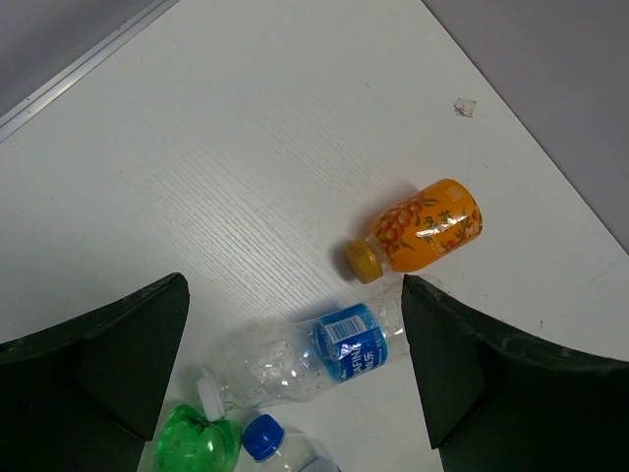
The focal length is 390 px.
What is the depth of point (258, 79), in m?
0.35
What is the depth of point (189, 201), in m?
0.32
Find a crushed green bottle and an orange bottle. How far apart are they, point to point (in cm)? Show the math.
Crushed green bottle: at (193, 442), depth ~ 26.8 cm
Orange bottle: at (423, 228), depth ~ 32.4 cm
Offset in the image plane ~ 23.3 cm
Depth offset = 32.4 - 26.8 = 5.6 cm
Straight-line distance = sqrt(offset in the image plane**2 + depth offset**2) = sqrt(23.3**2 + 5.6**2) = 24.0 cm
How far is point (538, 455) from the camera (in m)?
0.07
